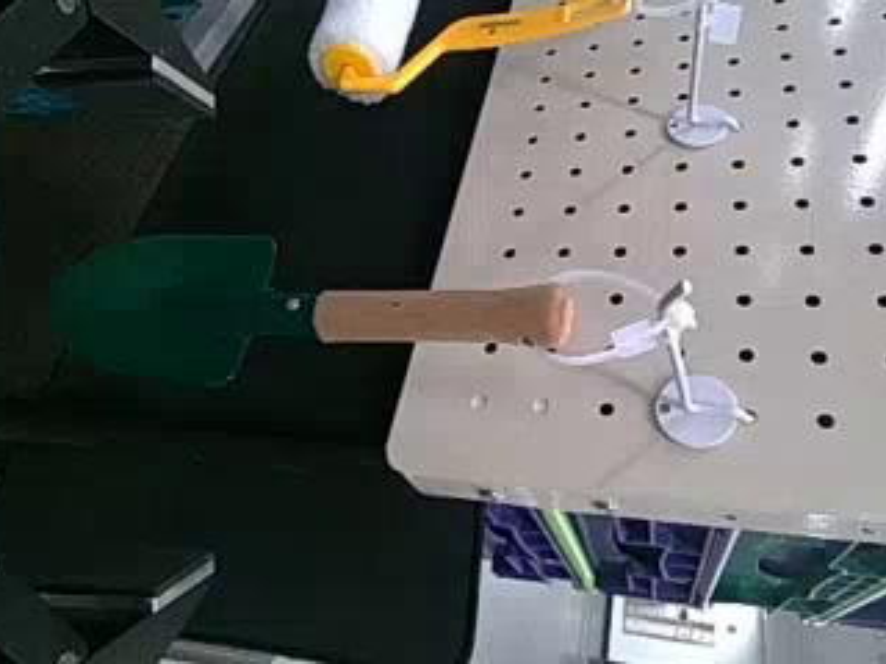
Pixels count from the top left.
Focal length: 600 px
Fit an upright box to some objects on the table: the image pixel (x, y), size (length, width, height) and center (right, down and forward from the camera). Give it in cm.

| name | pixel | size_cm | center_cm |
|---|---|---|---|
| white suction cup hook | [693, 410] | [3.5, 2.9, 8.9] | [9.1, 1.2, 20.4] |

